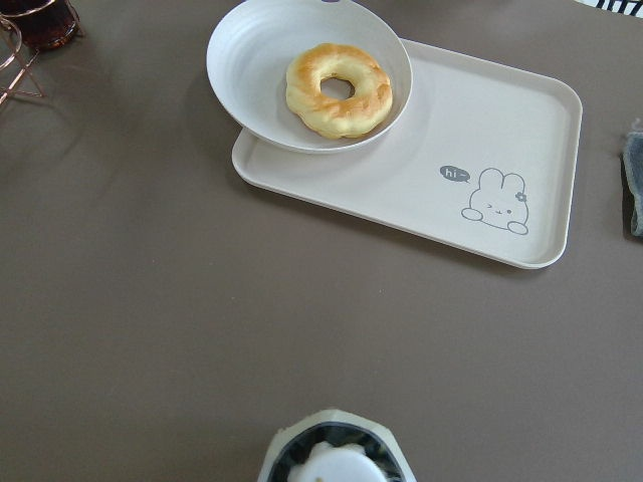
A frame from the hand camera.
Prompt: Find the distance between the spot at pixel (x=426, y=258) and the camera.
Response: 39.9 centimetres

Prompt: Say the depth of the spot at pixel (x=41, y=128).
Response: 44.9 centimetres

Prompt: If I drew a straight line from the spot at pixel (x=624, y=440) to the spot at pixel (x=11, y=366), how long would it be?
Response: 46.2 centimetres

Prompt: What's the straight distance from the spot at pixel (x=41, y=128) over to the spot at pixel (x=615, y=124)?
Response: 56.7 centimetres

